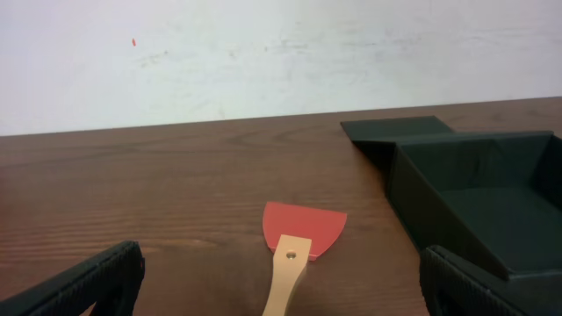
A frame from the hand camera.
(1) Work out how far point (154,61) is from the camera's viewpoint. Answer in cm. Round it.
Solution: 53 cm
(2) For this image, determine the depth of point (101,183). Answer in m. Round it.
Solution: 0.43 m
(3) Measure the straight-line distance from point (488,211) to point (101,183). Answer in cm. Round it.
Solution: 53 cm
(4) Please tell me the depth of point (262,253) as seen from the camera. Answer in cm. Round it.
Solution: 31 cm
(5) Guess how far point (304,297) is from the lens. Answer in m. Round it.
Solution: 0.26 m
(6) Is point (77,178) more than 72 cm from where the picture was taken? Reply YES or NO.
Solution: NO
